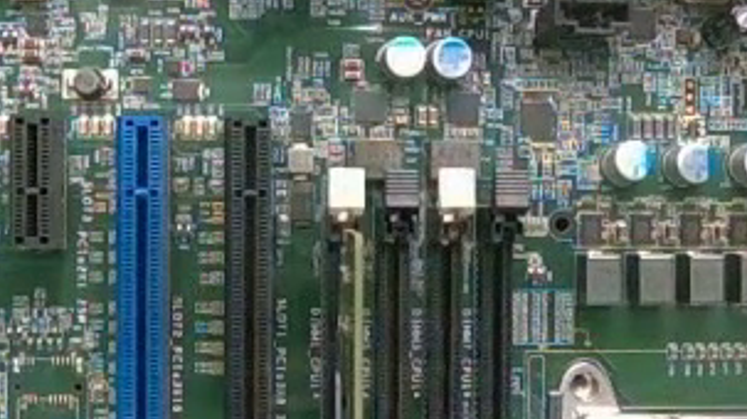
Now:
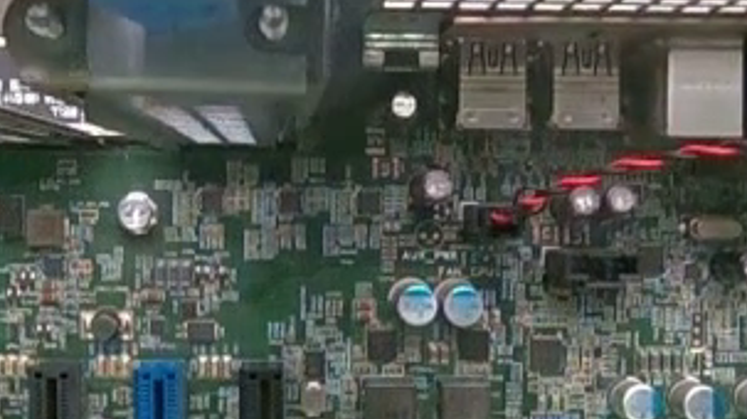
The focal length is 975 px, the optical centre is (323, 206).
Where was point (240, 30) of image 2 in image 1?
out of view
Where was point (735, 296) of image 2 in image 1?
[728, 63]
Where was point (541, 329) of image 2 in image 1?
[531, 92]
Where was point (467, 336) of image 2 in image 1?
[456, 98]
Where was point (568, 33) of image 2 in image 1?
out of view
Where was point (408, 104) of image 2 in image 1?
out of view
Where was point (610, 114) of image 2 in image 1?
out of view
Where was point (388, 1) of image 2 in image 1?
out of view
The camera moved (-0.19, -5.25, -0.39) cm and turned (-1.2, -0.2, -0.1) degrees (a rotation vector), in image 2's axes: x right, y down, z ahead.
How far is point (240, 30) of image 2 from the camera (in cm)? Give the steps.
Same point in image 1: out of view, so can't triangulate
Depth by eye: about 8.7 cm
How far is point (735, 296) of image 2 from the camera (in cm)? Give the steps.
Same point in image 1: (728, 63)
Lens distortion: small
With the camera's turn undone = (728, 63) rotated by (1.2, 0.2, 0.1) degrees = (734, 43)
Shift in y = 43 - 296 = -253 px
Pixels from centre = 43 - 206 = -163 px
Depth = (focal length * move down - pixels from centre * move ahead) / shift = (975 * (-5.25) - (-163) * (-0.39)) / (-253) = (-5118.75 - 63.57) / (-253) = -5182.32 / (-253) = 20.5 cm
